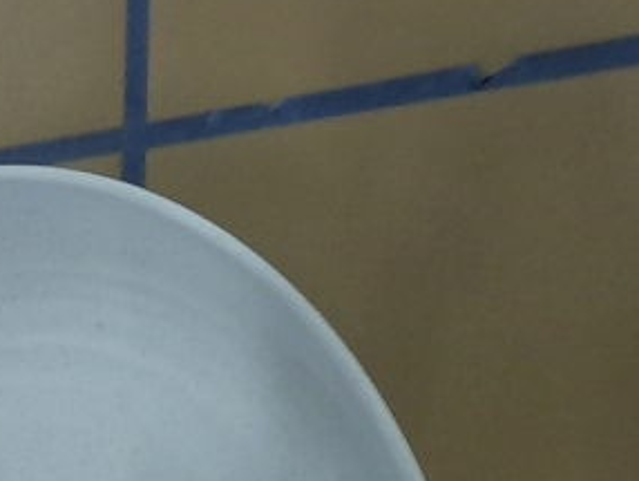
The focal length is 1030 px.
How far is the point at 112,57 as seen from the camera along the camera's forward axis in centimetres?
40.5

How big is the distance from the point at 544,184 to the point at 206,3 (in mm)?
151

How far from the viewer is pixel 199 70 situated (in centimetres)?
38.5

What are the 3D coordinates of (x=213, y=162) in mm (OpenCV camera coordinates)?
(-38, -28, 373)

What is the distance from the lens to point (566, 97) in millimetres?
319

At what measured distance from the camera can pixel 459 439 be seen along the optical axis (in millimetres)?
310

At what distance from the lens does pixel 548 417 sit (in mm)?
302

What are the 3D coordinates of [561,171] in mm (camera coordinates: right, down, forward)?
(75, -21, 315)

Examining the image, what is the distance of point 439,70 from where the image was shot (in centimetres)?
34.0

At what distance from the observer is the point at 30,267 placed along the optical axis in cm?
20.6

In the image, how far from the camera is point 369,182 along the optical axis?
34.3 cm

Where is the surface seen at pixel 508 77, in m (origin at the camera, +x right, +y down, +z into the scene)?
(0.061, -0.053, 0.329)

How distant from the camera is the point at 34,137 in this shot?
0.415 metres
